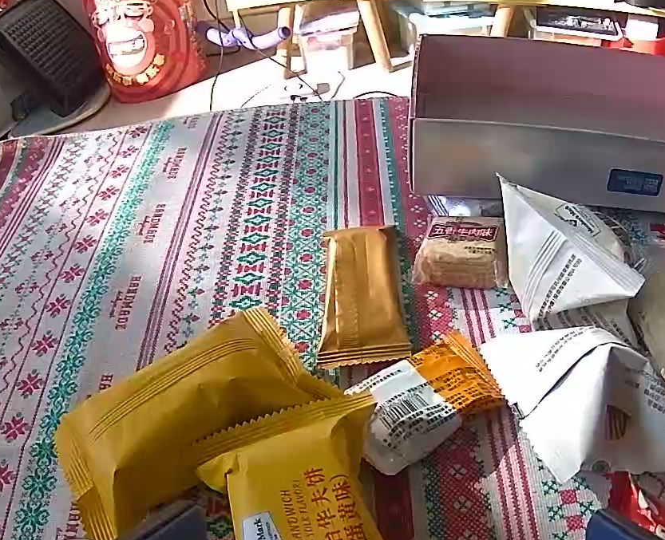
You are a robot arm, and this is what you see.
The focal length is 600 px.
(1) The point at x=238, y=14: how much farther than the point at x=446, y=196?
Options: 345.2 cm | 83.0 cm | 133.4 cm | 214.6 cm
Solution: 83.0 cm
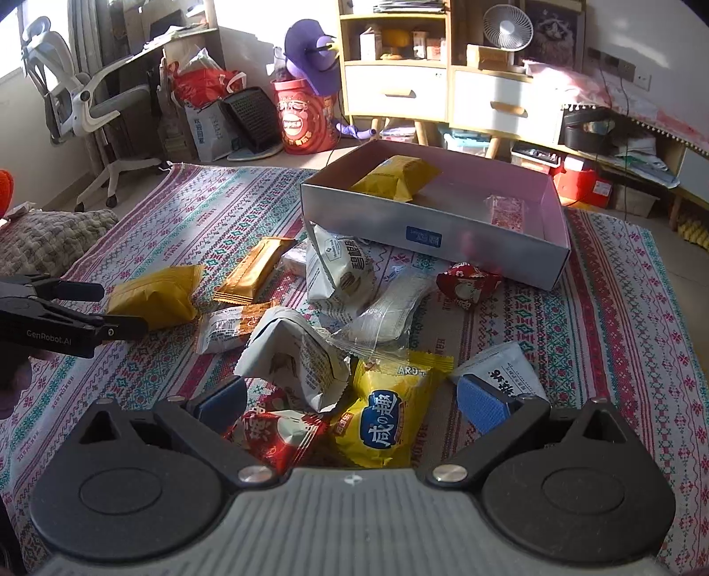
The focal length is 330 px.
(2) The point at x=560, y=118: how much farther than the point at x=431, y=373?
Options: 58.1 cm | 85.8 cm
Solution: 58.1 cm
